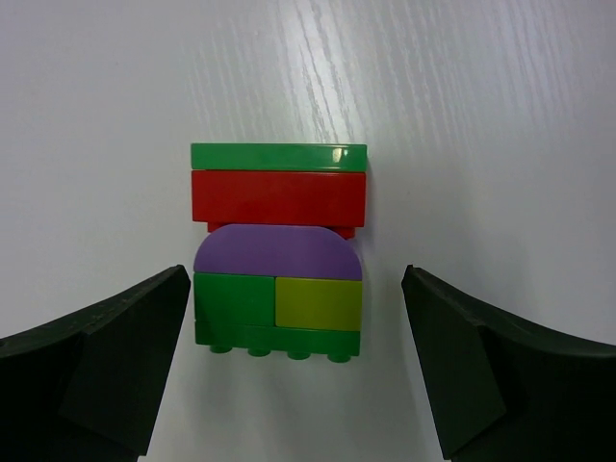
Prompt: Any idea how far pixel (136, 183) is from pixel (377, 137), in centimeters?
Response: 11.0 centimeters

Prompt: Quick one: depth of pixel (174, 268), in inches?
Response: 5.8 inches

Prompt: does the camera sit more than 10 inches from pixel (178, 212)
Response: No

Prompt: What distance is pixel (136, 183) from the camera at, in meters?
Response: 0.172 meters

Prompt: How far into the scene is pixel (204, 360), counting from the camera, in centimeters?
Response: 17.8 centimeters

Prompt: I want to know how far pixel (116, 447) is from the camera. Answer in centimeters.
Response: 9.7 centimeters

